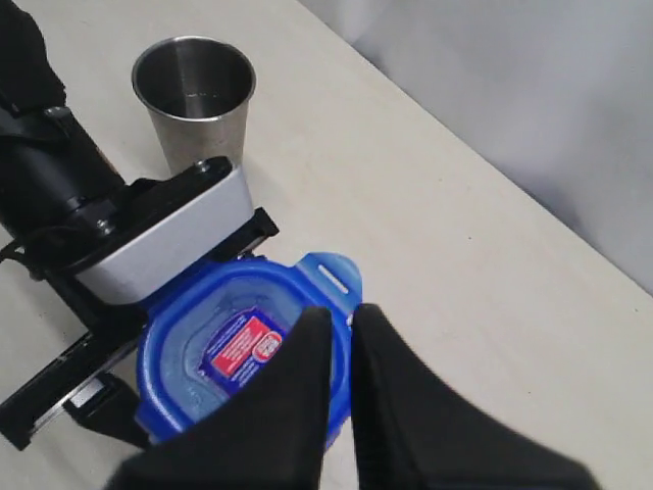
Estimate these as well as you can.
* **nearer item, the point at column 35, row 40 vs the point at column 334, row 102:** point at column 35, row 40
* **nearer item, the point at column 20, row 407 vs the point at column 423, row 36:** point at column 20, row 407
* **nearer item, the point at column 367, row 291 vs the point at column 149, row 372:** point at column 149, row 372
